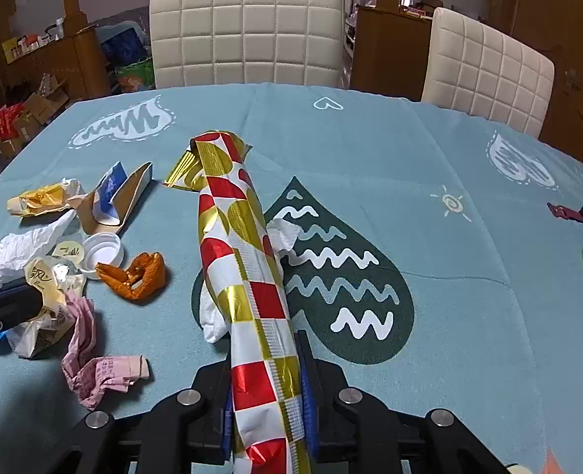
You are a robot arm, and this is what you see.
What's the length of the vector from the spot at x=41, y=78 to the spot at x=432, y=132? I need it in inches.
99.7 inches

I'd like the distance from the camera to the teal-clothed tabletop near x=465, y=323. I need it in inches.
7.3 inches

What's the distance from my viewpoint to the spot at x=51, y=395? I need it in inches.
5.0 inches

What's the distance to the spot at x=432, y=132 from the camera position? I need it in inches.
15.0 inches

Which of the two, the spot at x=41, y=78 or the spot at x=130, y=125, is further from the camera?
the spot at x=41, y=78

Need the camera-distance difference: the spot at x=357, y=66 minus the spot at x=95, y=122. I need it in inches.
47.8 inches

